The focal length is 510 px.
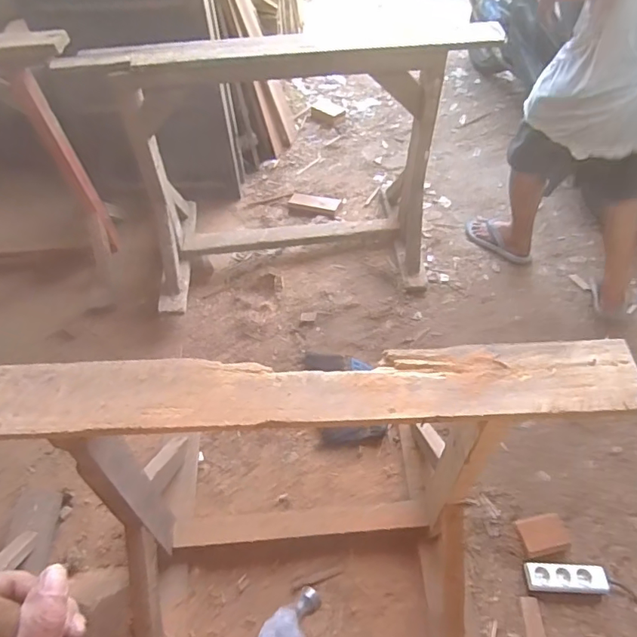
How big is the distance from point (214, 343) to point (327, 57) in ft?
3.25

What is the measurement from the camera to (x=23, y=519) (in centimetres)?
147.5

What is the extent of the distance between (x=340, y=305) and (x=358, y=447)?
0.53 metres

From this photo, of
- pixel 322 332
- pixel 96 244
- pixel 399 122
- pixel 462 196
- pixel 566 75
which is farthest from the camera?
pixel 399 122

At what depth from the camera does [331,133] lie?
2.52 metres

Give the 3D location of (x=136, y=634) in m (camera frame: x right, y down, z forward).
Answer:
(-0.397, 0.688, 1.118)

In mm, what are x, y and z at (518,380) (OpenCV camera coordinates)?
(308, 94, 788)

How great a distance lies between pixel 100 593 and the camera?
4.173ft

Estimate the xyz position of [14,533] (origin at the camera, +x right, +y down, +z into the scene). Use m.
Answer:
(-0.848, 0.599, 1.433)

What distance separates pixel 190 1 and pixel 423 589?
192.5cm

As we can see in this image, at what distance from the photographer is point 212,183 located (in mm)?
2099

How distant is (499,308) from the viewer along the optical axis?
1.75m

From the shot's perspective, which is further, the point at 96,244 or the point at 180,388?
the point at 96,244

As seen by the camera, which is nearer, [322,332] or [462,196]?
[322,332]

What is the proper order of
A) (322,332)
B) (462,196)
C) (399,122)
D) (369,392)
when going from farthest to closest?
(399,122) > (462,196) > (322,332) > (369,392)

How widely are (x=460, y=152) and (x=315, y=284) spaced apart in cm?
99.6

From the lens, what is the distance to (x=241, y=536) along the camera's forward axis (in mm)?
1328

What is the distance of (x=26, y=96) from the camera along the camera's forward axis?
5.195ft

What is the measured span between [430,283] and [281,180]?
0.90 m

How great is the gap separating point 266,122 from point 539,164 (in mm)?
1279

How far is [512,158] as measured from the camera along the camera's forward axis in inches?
62.99

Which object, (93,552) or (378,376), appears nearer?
(378,376)

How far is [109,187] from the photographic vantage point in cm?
210.0
